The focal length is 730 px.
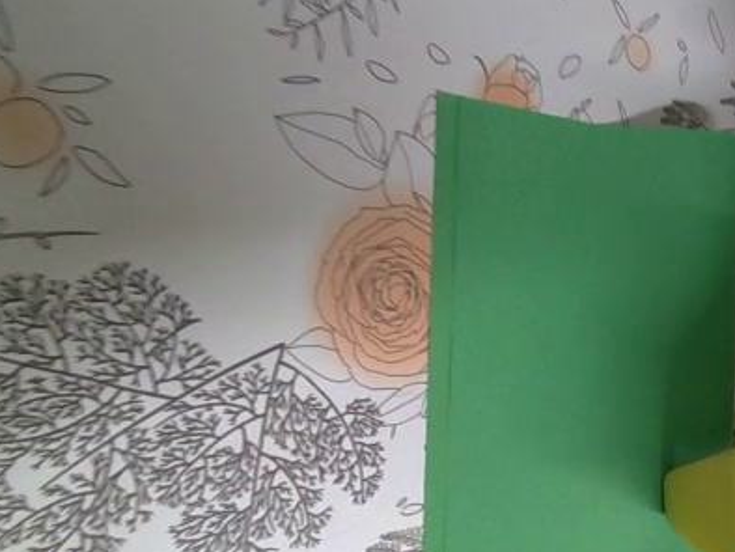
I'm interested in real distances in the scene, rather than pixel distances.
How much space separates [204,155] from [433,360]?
6.6 centimetres

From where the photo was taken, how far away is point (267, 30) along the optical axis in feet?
0.492

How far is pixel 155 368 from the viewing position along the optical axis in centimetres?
14.0

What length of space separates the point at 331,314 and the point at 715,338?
12.2 cm

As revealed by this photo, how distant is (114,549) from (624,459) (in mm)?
128

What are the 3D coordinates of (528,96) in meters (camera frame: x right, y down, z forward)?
(0.040, -0.044, 0.179)

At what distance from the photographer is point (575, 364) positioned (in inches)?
7.18

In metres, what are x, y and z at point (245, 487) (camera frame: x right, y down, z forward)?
(-0.024, 0.043, 0.147)

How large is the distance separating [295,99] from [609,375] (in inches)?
4.18

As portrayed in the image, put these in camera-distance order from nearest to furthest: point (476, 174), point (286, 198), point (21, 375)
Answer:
point (21, 375)
point (286, 198)
point (476, 174)

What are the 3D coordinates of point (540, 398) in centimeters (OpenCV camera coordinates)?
(4.3, 3.1, 17.7)

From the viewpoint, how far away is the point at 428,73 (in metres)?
0.166

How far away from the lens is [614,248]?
188 mm

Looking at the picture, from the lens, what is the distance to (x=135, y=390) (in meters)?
0.138

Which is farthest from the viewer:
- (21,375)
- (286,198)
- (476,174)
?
(476,174)

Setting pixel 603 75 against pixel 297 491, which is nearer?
pixel 297 491

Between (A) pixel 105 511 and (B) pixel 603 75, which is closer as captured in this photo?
(A) pixel 105 511

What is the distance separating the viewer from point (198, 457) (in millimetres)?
143

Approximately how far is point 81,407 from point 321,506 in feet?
0.172

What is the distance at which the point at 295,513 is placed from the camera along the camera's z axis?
0.152 m

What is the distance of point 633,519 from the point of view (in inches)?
7.51
